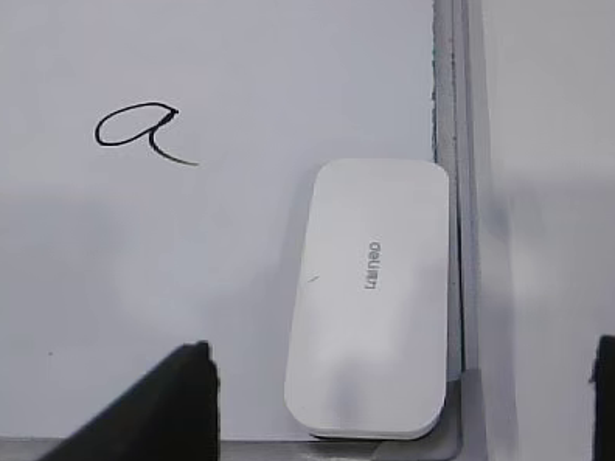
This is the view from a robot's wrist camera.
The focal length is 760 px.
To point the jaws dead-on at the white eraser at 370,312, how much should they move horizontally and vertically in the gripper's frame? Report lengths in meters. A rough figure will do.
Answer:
The gripper should go 0.01 meters to the left and 0.08 meters down.
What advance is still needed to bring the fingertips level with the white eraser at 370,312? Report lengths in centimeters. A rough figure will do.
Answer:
Around 16 centimeters forward.
